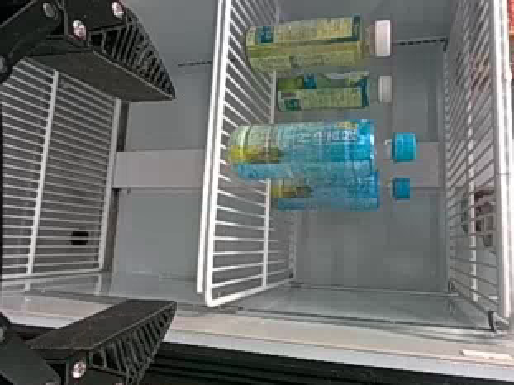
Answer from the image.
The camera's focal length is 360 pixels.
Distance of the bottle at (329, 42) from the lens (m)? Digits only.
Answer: 0.420
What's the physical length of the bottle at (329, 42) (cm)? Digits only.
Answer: 17.5
